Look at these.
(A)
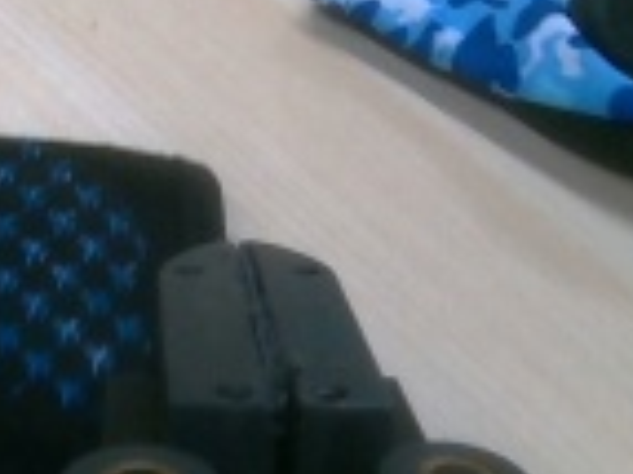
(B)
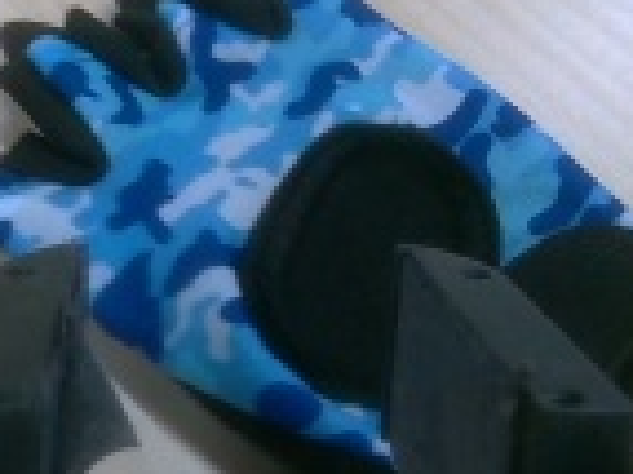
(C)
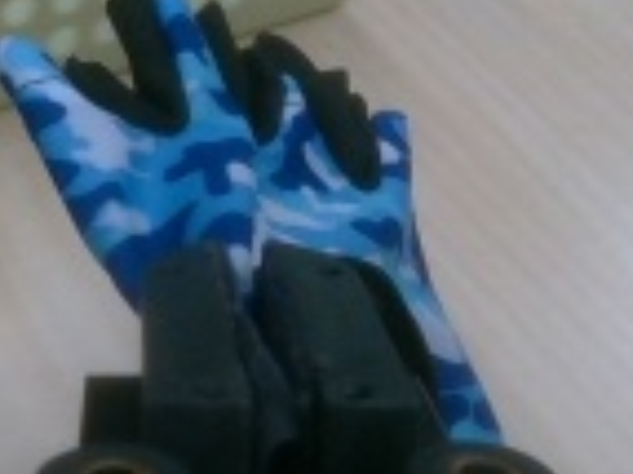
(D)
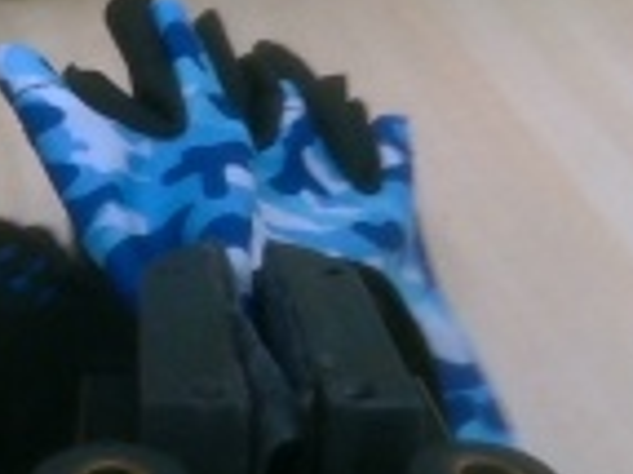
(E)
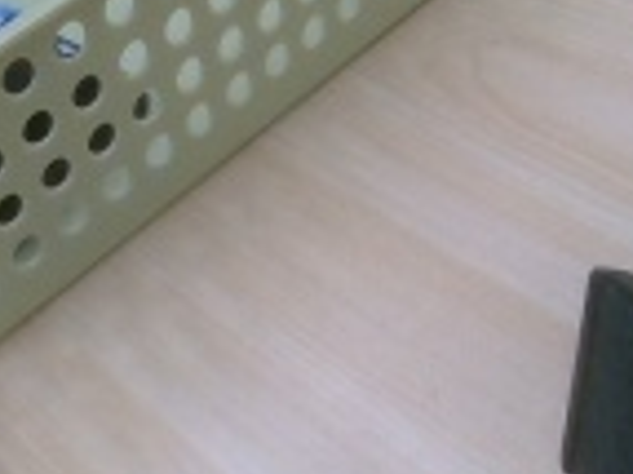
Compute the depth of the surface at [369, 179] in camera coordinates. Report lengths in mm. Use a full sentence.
The camera sees the surface at [369, 179] at a depth of 271 mm.
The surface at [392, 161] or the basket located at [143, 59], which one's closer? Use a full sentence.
For the basket located at [143, 59] versus the surface at [392, 161], closer to the camera is the basket located at [143, 59].
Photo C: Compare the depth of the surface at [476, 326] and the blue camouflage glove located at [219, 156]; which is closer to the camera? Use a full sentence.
Of the blue camouflage glove located at [219, 156] and the surface at [476, 326], the one nearer the lens is the blue camouflage glove located at [219, 156].
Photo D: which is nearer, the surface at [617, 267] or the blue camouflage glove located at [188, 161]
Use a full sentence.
The nearer to the camera, of the surface at [617, 267] and the blue camouflage glove located at [188, 161], is the blue camouflage glove located at [188, 161].
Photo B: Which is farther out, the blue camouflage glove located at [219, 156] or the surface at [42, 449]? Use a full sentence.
When the blue camouflage glove located at [219, 156] and the surface at [42, 449] are compared by camera distance, the farther is the blue camouflage glove located at [219, 156].
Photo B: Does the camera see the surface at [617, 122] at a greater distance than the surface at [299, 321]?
yes
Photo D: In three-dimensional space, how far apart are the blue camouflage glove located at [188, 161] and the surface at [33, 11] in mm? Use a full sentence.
The actual distance between the blue camouflage glove located at [188, 161] and the surface at [33, 11] is close to 120 mm.
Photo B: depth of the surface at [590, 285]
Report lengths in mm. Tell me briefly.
The scene depth at the surface at [590, 285] is 166 mm.
